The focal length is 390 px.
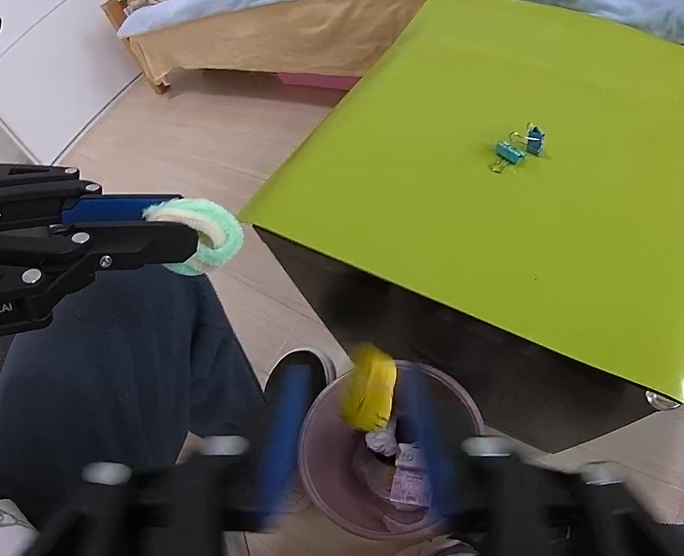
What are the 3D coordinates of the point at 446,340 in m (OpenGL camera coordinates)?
(0.093, -0.056, -0.340)

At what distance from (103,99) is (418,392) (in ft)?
7.383

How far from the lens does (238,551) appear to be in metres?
0.542

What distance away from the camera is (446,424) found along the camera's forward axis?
9.2cm

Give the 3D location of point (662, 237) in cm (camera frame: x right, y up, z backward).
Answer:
(27.1, 3.4, -24.9)

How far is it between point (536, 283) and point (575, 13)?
0.536 metres

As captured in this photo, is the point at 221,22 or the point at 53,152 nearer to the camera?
the point at 221,22

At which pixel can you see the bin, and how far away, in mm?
(313,437), 444 mm

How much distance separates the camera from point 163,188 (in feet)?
3.684

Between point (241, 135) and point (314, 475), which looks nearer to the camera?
point (314, 475)

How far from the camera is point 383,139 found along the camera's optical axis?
38.1cm

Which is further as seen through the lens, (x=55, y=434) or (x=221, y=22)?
(x=221, y=22)

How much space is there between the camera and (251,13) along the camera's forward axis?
34.01 inches

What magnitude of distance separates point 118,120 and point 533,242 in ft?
6.280

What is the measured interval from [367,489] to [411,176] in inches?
17.74

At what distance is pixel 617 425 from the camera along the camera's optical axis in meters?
0.274

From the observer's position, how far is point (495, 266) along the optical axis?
280mm

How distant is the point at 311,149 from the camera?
40.2cm

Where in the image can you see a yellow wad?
(367, 386)
